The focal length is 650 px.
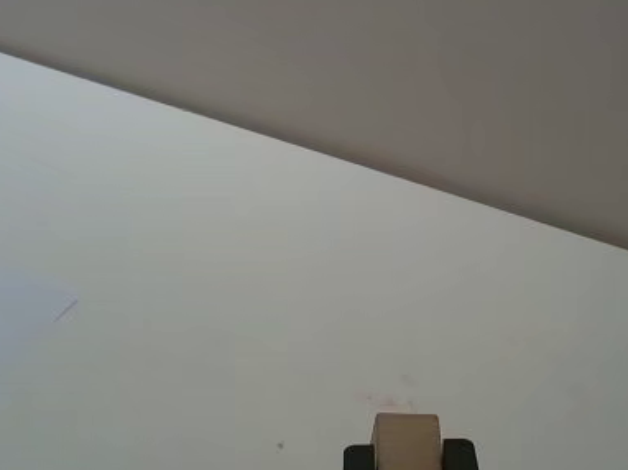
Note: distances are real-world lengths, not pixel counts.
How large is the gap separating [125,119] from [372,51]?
0.553 feet

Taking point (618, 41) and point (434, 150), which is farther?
point (434, 150)

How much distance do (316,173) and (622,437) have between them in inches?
9.29

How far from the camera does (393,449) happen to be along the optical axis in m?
0.162

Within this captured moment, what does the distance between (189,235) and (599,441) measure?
0.231 meters

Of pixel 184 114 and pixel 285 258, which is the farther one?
pixel 184 114

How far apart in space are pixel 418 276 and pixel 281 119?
162mm

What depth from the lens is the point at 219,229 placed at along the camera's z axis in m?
0.367

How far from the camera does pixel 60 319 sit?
0.301m

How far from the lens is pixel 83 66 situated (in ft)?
1.635

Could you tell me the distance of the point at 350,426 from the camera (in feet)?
0.880

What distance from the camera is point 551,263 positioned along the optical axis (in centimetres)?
36.4

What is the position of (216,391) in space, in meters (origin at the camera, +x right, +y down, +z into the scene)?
(-0.041, 0.067, 0.277)

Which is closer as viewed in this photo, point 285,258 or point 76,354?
point 76,354

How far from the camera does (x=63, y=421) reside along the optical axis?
0.849 feet

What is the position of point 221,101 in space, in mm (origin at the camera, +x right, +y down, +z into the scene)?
(-62, -91, 465)

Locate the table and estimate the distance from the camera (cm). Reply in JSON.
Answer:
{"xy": [390, 395], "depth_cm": 28.4}

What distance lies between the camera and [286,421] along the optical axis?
268 mm
